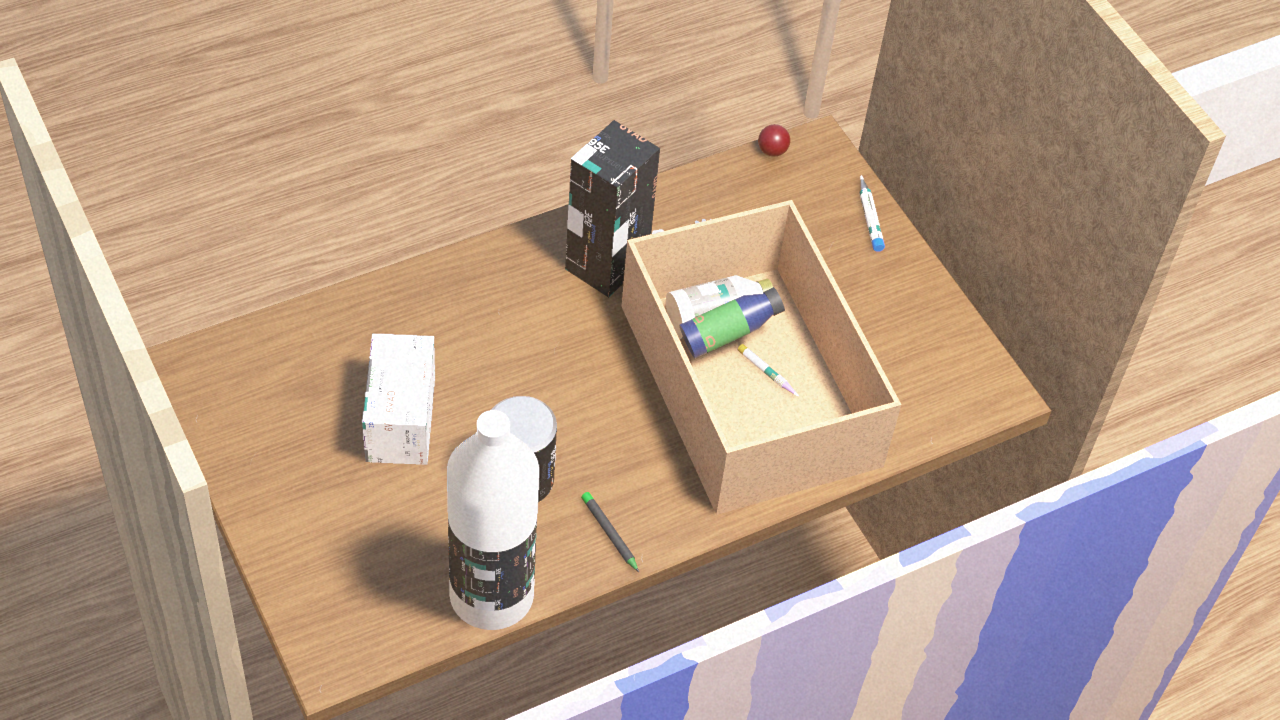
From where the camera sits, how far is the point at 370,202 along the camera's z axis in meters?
3.458

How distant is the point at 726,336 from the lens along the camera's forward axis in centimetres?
229.8

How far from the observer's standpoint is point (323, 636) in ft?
6.922

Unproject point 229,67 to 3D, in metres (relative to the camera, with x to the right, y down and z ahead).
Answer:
(-0.723, -0.515, 3.622)

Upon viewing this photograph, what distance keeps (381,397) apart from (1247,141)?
1932mm

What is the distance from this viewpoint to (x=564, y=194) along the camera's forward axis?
11.468ft

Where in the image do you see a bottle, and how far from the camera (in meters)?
(492, 525), 1.963 meters

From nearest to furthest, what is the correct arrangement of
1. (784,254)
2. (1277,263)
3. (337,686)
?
(337,686), (784,254), (1277,263)

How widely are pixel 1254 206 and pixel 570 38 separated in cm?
124.3

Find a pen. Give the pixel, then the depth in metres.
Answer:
(765, 368), 2.334 metres

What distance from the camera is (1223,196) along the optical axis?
358.7 centimetres

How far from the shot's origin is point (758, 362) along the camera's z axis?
2.338 m

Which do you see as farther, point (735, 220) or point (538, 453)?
point (735, 220)

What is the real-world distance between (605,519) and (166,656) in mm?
673

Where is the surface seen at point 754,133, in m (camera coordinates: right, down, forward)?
(0.201, -0.397, 3.607)

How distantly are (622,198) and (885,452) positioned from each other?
401 millimetres

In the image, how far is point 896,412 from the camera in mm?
2191

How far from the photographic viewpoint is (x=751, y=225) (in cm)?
234.5

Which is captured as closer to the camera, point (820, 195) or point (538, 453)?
point (538, 453)
